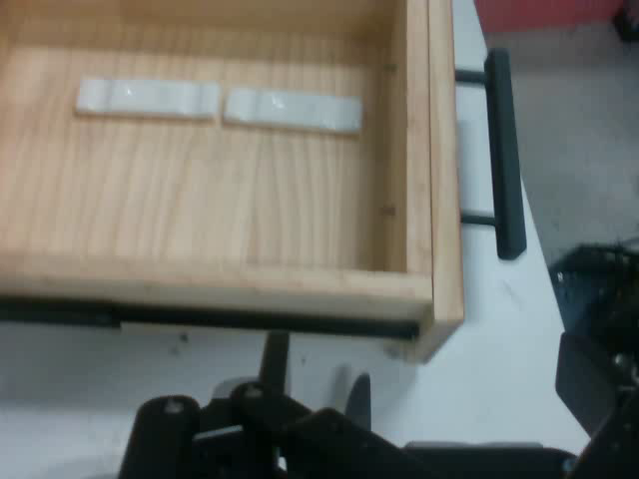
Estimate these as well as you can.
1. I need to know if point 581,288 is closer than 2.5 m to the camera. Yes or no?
Yes.
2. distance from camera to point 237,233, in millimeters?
453 mm.
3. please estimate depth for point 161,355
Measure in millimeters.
413 mm.
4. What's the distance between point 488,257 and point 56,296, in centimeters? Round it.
30 cm.
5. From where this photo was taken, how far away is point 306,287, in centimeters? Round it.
32 cm.
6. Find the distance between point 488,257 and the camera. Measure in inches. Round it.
18 in.
